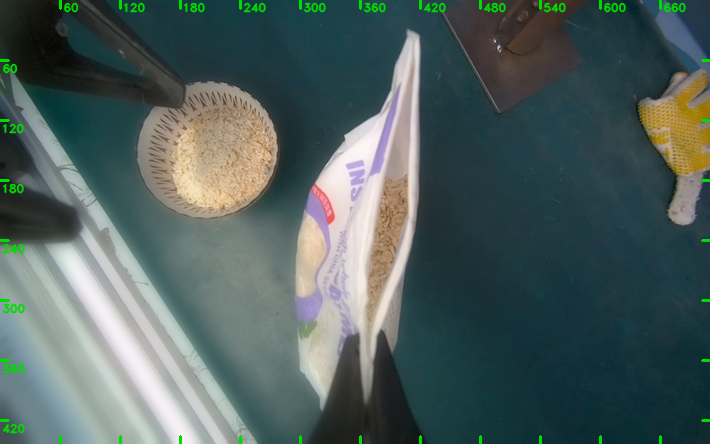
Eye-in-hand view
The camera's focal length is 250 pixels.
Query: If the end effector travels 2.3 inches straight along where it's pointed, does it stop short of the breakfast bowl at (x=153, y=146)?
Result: yes
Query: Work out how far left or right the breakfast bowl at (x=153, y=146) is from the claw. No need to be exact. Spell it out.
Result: left seven inches
